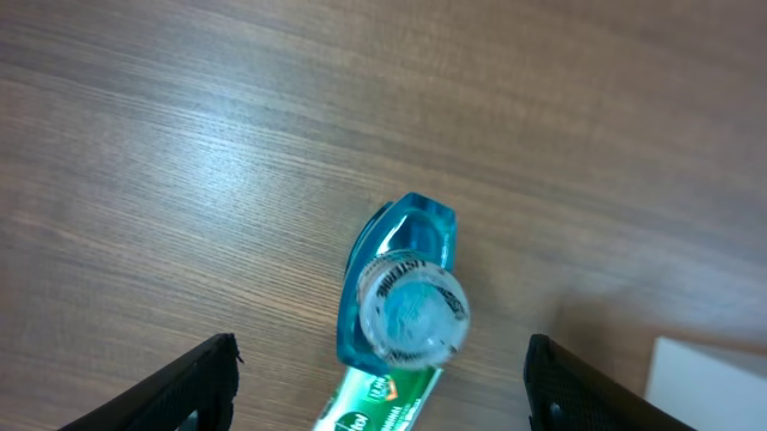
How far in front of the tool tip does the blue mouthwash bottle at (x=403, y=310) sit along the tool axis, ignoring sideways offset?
0.022m
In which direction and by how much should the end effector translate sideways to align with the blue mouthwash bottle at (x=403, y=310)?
0.007m to the right
